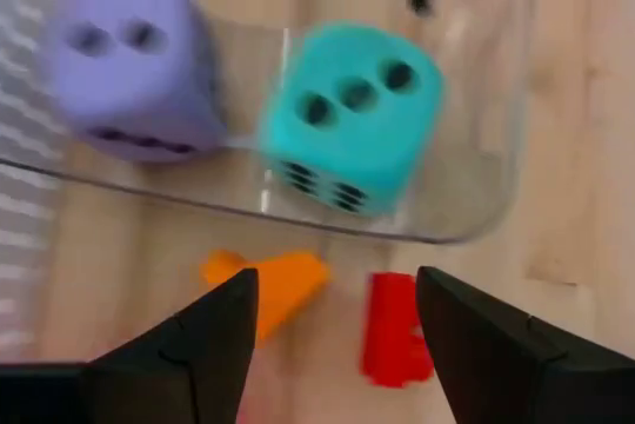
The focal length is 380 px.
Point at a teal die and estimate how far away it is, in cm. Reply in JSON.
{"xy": [351, 118], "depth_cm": 18.0}
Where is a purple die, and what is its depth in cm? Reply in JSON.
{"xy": [128, 48], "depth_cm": 19.1}
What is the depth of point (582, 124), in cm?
26.3
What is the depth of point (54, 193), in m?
0.256
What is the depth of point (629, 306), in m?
0.240
